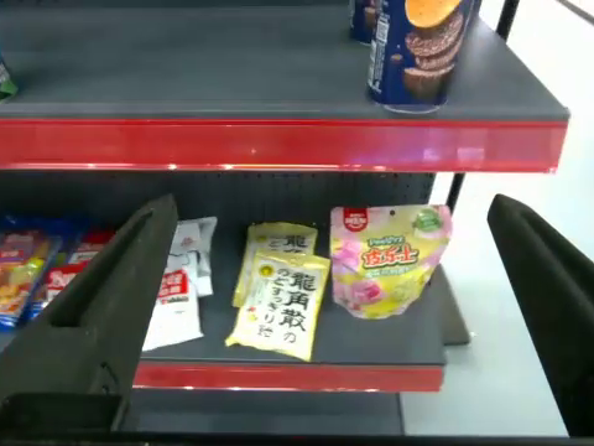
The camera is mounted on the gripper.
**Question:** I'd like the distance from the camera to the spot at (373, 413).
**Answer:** About 969 millimetres

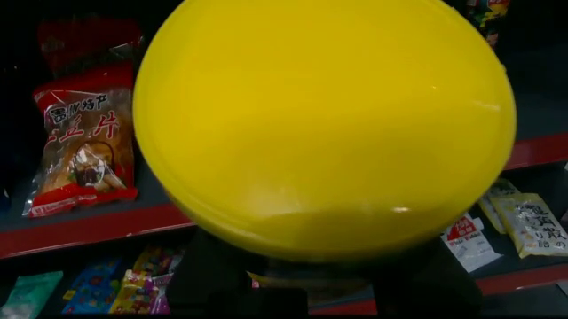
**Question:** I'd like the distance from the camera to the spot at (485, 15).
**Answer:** About 469 millimetres

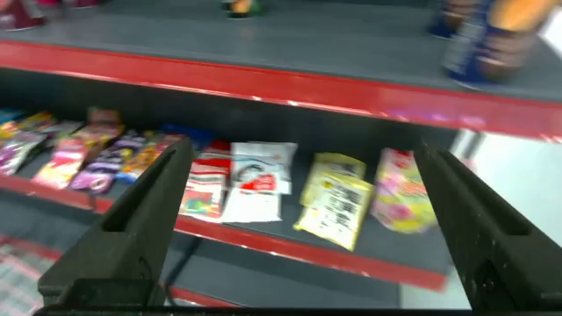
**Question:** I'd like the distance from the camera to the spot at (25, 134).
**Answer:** About 905 millimetres

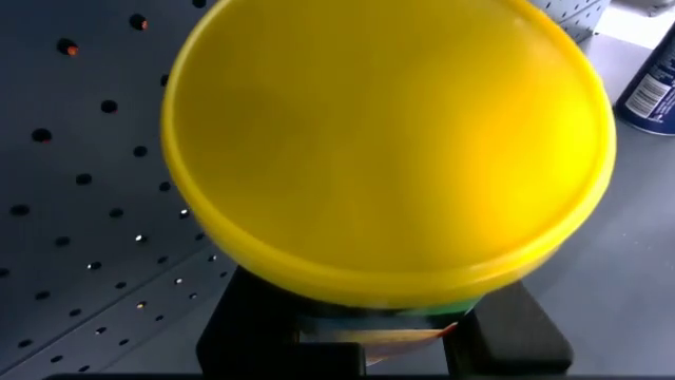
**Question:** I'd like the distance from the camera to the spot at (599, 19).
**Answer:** About 427 millimetres

